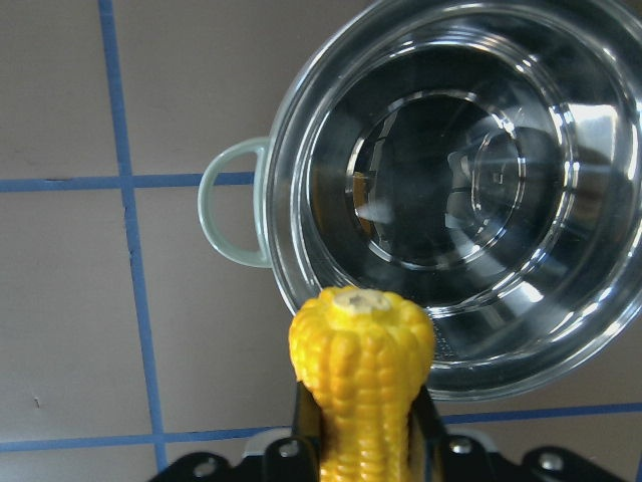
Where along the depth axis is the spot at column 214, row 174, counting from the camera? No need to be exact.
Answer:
Roughly 25 cm.
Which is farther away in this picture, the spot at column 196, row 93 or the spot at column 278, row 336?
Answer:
The spot at column 278, row 336 is further.
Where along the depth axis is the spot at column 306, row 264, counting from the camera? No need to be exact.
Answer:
About 26 cm.
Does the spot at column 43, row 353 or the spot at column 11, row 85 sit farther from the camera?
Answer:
The spot at column 43, row 353 is further away.
